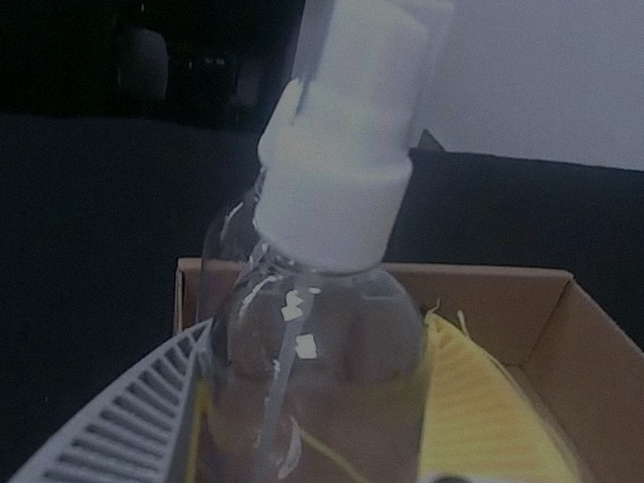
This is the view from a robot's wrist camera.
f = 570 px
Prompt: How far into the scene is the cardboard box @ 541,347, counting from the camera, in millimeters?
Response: 243 mm

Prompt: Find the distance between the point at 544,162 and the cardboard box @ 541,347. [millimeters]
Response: 285 mm

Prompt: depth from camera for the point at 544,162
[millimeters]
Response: 488 mm

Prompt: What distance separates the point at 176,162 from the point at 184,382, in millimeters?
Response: 276 mm

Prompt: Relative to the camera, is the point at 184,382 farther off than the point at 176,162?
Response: no

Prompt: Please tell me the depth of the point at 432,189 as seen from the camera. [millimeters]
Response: 401 mm

